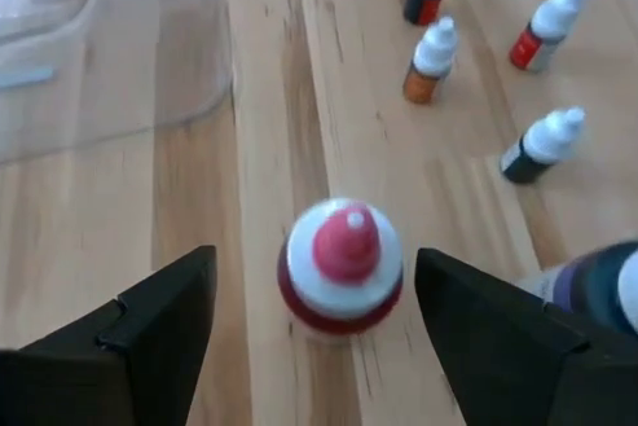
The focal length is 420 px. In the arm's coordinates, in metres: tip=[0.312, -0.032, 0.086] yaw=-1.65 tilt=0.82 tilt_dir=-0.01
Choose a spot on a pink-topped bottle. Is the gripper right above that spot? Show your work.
Pink-topped bottle: at (339, 262)
Going straight down, the gripper lands at: (325, 269)
Offset right in the image ≈ 0.002 m
Offset up in the image ≈ -0.005 m
Image right, in the arm's axes = (cos(yaw), sin(yaw)) = (cos(-1.65), sin(-1.65)) = (-0.079, -0.997)
Image up, in the arm's axes = (-sin(yaw), cos(yaw)) = (0.997, -0.079)
Move = offset right × image right + offset up × image up = 0.002 × (-0.079, -0.997) + (-0.005) × (0.997, -0.079) = (-0.005, -0.002) m
New position = tip + move = (0.312, -0.032) + (-0.005, -0.002) = (0.307, -0.034) m
Distance to move = √((-0.005)² + (-0.002)²) = 0.005 m
Lined up (within 0.02 m)? 0.005 < 0.02, so yes
